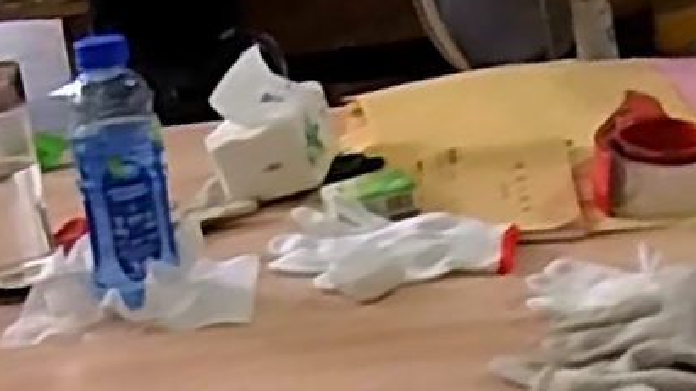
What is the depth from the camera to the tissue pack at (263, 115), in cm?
117.4
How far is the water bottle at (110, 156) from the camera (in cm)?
91.1
